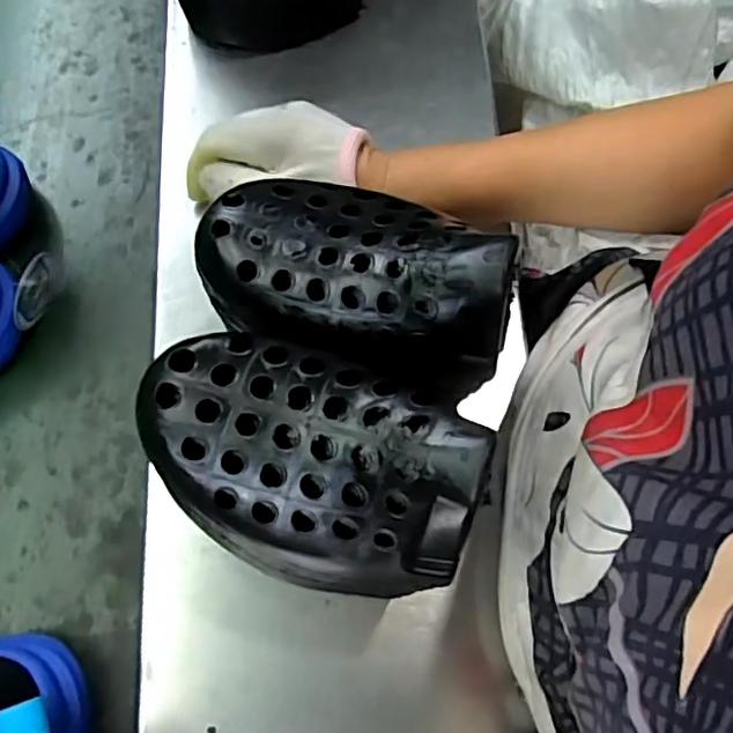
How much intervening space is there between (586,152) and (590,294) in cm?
9.7

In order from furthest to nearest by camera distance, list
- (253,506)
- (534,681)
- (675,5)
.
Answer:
(675,5)
(534,681)
(253,506)

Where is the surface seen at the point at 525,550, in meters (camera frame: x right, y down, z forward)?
(0.084, 0.098, 0.355)

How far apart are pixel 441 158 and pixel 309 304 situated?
0.166 m

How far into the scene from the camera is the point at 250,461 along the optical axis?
26.3 centimetres

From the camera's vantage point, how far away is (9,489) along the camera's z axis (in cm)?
39.9

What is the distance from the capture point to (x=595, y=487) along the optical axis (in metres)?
0.267

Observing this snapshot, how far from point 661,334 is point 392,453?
0.393ft

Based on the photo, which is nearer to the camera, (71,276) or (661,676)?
(661,676)

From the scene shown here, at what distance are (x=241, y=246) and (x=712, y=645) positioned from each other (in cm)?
22.4

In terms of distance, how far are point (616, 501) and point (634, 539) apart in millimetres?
21

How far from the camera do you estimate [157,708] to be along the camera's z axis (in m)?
0.353

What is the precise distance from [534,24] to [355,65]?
23.8cm

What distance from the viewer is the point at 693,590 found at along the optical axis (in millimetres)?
200

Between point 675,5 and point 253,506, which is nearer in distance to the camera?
point 253,506

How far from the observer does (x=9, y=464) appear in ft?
1.324

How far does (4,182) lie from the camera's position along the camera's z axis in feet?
1.358

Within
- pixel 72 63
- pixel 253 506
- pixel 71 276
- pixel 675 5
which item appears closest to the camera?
pixel 253 506

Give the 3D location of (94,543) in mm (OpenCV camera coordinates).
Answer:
(-159, 103, 390)

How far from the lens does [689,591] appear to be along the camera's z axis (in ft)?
0.659

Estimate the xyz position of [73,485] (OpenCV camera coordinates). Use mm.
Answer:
(-176, 71, 402)

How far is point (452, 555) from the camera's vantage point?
26.6 centimetres

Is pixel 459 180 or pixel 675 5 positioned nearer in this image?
pixel 459 180
